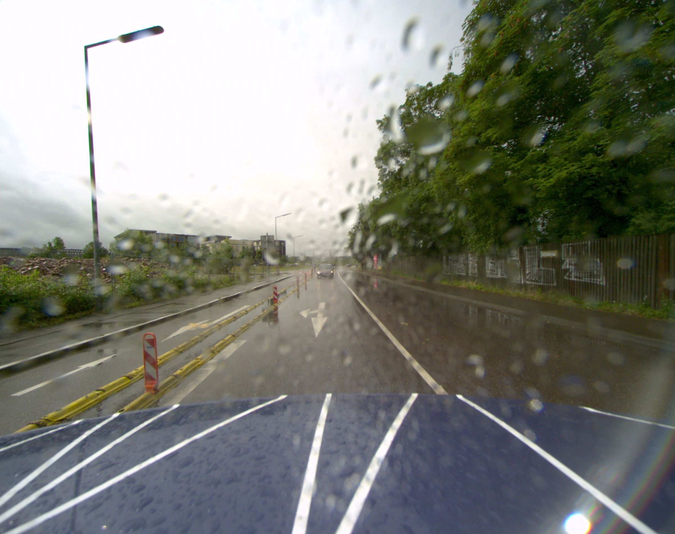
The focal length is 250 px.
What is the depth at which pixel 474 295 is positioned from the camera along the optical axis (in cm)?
1175

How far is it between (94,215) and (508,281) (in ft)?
51.7

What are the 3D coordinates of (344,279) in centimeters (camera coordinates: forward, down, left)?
(2524, 124, -66)

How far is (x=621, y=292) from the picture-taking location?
7.36 meters

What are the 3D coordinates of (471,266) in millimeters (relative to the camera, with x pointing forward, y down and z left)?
(14349, -38, -7409)

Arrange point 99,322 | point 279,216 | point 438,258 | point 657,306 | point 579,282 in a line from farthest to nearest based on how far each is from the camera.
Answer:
point 279,216, point 438,258, point 579,282, point 99,322, point 657,306

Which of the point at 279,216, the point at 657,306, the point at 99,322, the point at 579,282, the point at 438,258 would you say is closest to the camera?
the point at 657,306

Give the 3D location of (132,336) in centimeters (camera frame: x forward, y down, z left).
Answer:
(627, 174, 521)

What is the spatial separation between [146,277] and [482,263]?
1601 cm

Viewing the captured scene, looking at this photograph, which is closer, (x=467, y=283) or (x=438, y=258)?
(x=467, y=283)

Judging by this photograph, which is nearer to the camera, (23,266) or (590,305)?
(590,305)

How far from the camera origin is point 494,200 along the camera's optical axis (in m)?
9.38

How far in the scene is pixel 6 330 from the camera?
5.88 m

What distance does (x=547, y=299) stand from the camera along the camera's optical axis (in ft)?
30.1

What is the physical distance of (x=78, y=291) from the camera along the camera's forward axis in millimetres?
8066

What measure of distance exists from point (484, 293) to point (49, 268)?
27021mm

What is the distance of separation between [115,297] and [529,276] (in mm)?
15881

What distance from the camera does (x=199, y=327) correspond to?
713cm

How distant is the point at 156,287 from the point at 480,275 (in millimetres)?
15913

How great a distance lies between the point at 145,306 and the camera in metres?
9.95

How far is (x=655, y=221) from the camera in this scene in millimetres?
28098

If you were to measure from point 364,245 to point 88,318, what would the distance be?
3538 centimetres

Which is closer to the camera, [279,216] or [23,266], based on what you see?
[23,266]
